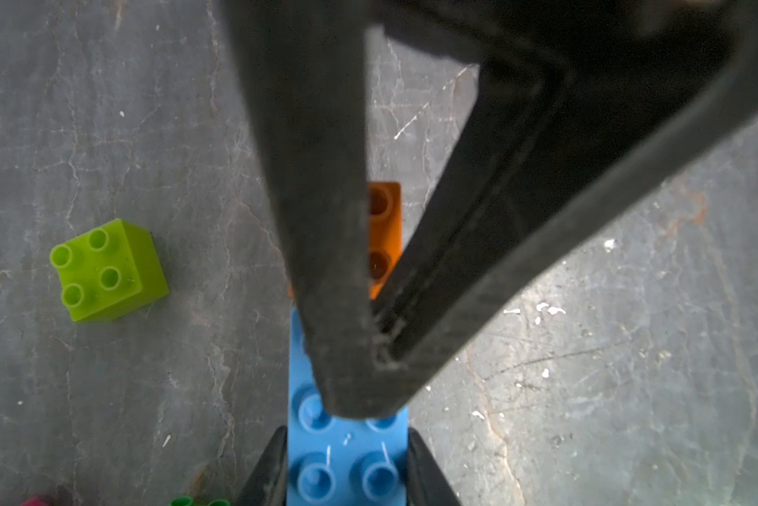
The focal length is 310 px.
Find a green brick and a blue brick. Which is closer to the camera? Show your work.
Green brick: at (106, 263), depth: about 12.7 cm
Blue brick: at (346, 456), depth: about 7.8 cm
Depths: 7.8 < 12.7
Closer to the camera: blue brick
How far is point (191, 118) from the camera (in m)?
0.154
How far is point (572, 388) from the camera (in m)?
0.135
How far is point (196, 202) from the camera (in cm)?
14.9
